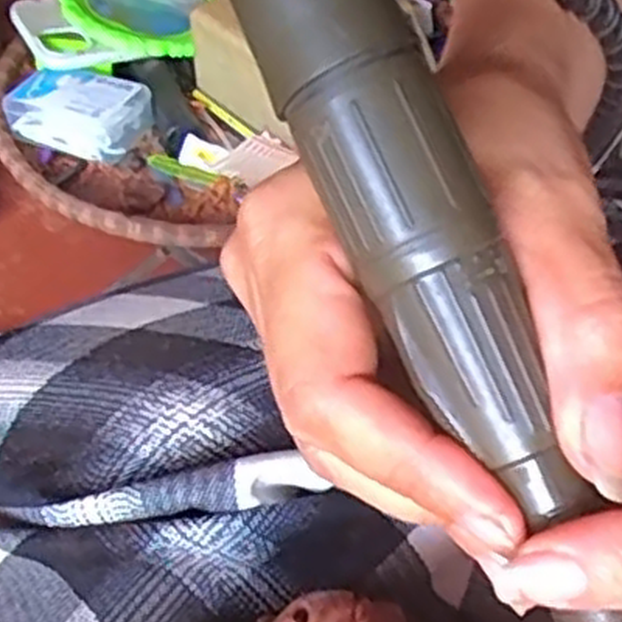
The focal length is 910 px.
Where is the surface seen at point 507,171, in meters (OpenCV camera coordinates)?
(0.038, -0.027, 0.178)

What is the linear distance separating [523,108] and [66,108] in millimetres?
455

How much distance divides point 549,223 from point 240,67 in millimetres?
459

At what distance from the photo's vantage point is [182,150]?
597mm

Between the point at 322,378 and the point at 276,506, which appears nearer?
the point at 322,378

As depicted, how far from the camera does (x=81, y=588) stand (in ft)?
0.892

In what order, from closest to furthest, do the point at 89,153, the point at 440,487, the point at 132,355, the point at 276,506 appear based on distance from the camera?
the point at 440,487 → the point at 276,506 → the point at 132,355 → the point at 89,153

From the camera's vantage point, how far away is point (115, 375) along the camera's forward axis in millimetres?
290

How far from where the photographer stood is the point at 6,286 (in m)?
0.547

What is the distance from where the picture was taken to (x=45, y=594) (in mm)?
277

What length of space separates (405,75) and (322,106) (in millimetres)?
15

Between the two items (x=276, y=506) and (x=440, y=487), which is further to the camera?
(x=276, y=506)

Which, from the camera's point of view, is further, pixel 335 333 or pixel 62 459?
pixel 62 459

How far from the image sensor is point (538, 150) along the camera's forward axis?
18.4 centimetres

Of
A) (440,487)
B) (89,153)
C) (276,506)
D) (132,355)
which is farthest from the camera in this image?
(89,153)

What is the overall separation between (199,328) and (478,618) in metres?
0.127

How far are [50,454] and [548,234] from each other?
6.81 inches

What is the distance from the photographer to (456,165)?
0.530 feet

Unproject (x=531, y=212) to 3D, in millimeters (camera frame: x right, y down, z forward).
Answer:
(41, -18, 171)

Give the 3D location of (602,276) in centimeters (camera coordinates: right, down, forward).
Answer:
(5.1, -0.6, 16.1)

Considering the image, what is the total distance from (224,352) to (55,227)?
0.326 metres

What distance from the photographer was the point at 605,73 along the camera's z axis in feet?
0.969

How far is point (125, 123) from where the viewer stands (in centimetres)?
60.2
